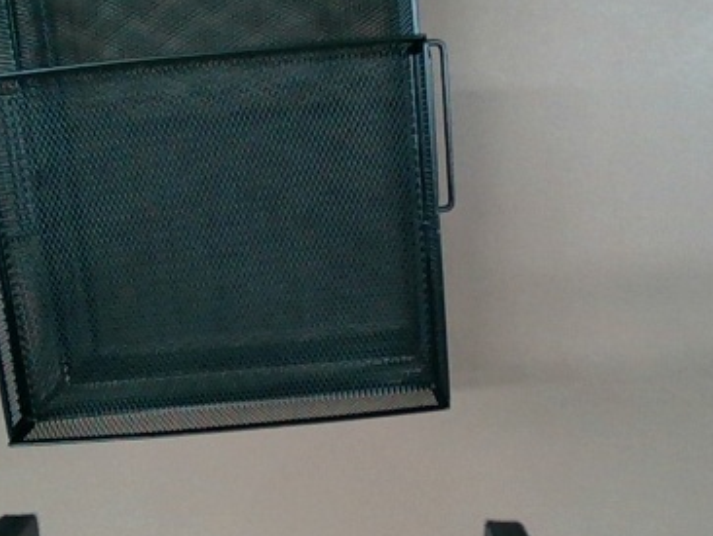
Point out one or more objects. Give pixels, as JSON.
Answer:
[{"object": "mesh basket", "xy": [201, 242]}]

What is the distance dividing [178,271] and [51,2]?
0.672 ft

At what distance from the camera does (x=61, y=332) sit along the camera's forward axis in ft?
1.621

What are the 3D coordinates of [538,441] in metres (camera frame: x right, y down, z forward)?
(0.139, 0.133, 0.585)

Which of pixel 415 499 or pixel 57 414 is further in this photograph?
pixel 415 499

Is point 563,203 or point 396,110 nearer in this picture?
point 396,110

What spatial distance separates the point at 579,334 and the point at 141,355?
32.5 cm

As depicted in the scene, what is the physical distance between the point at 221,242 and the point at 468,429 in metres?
0.235

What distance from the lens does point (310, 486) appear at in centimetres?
58.4

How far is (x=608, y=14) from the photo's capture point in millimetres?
527

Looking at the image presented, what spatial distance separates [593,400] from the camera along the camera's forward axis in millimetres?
580

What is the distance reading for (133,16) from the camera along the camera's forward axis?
51.0 centimetres

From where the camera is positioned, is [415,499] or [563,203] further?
[415,499]

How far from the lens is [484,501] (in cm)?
59.3

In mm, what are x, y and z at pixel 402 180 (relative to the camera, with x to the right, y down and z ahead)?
(31, -61, 527)

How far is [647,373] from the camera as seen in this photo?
22.75 inches

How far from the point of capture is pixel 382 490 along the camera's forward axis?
0.587m

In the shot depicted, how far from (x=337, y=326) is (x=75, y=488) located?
0.798 ft
